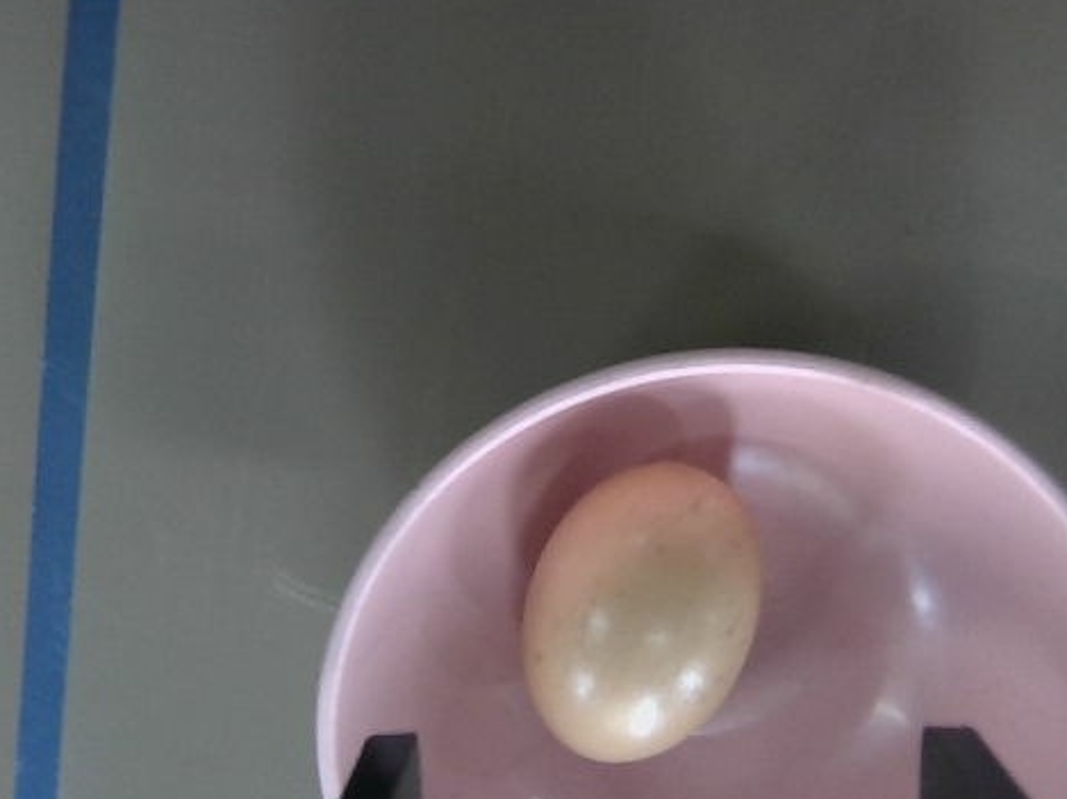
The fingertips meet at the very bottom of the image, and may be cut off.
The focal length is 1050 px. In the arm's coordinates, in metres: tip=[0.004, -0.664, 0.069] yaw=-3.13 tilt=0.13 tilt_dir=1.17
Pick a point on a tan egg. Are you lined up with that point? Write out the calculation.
Tan egg: at (642, 613)
Spot straight below the gripper: (662, 686)
Offset right in the image ≈ -0.003 m
Offset up in the image ≈ 0.012 m
Image right, in the arm's axes = (cos(yaw), sin(yaw)) = (cos(-3.13), sin(-3.13)) = (-1.000, -0.012)
Image up, in the arm's axes = (-sin(yaw), cos(yaw)) = (0.012, -1.000)
Move = offset right × image right + offset up × image up = -0.003 × (-1.000, -0.012) + 0.012 × (0.012, -1.000) = (0.003, -0.012) m
Target = tip + move = (0.004, -0.664) + (0.003, -0.012) = (0.007, -0.676) m
Length of the move = √(0.003² + (-0.012)²) = 0.012 m
Lined up (within 0.02 m)? 0.012 < 0.02, so yes
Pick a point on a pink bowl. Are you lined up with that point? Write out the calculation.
Pink bowl: at (988, 579)
Spot straight below the gripper: (662, 686)
Offset right in the image ≈ 0.059 m
Offset up in the image ≈ 0.017 m
Image right, in the arm's axes = (cos(yaw), sin(yaw)) = (cos(-3.13), sin(-3.13)) = (-1.000, -0.012)
Image up, in the arm's axes = (-sin(yaw), cos(yaw)) = (0.012, -1.000)
Move = offset right × image right + offset up × image up = 0.059 × (-1.000, -0.012) + 0.017 × (0.012, -1.000) = (-0.059, -0.018) m
Target = tip + move = (0.004, -0.664) + (-0.059, -0.018) = (-0.055, -0.682) m
Length of the move = √((-0.059)² + (-0.018)²) = 0.062 m
Lined up (within 0.02 m)? 0.062 ≥ 0.02, so no
